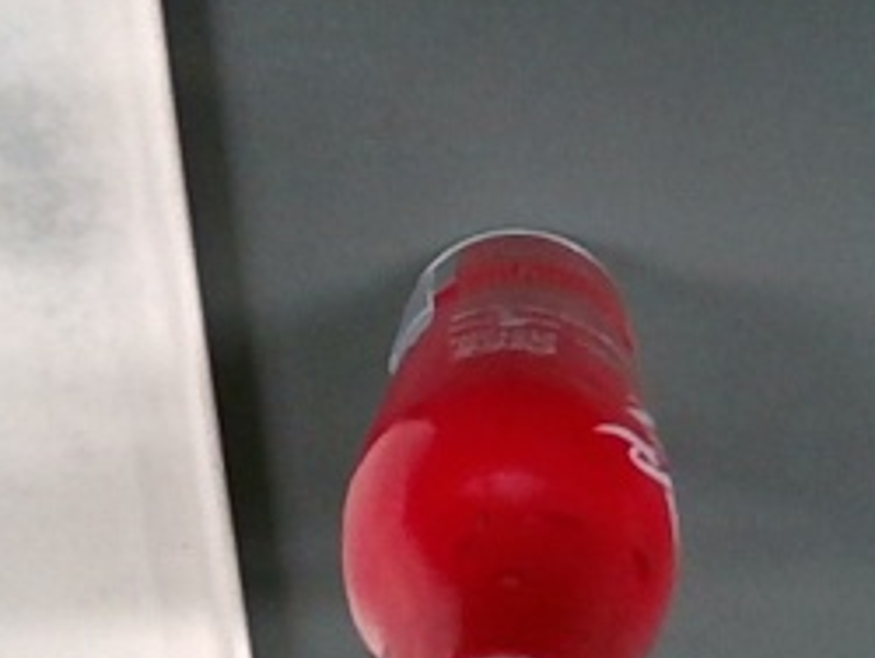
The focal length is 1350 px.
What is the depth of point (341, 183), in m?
0.29
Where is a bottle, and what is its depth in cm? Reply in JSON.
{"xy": [512, 523], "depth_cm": 17.4}
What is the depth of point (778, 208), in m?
0.30
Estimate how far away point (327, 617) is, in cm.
32.7
